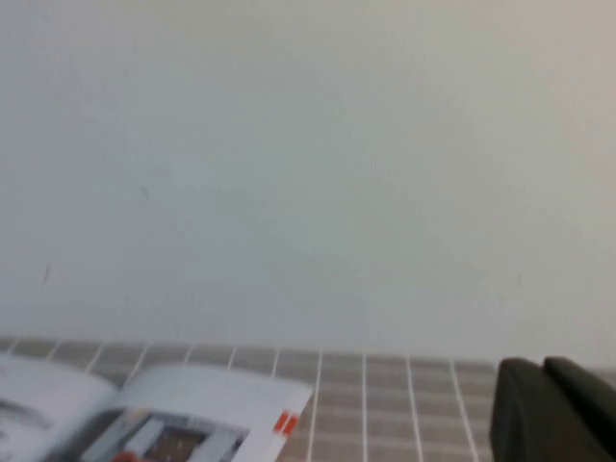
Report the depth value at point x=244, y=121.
21.9 in

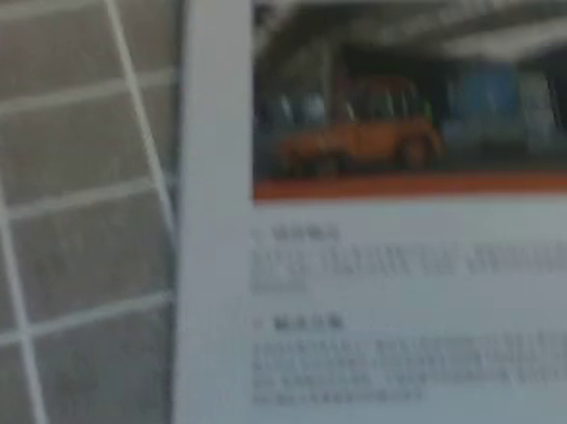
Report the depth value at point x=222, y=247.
15.4 in

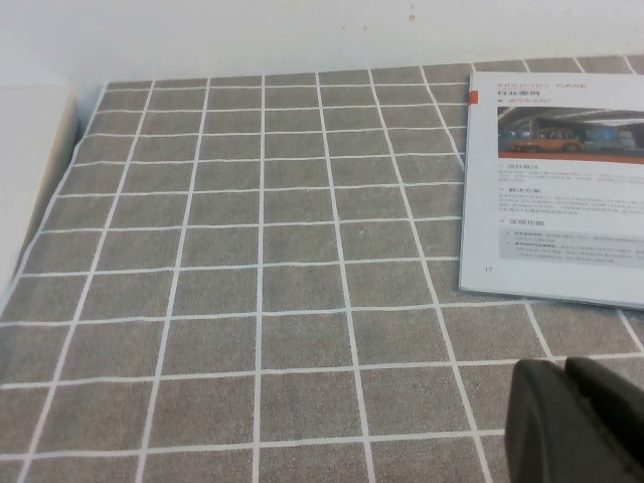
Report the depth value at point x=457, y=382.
12.1 in

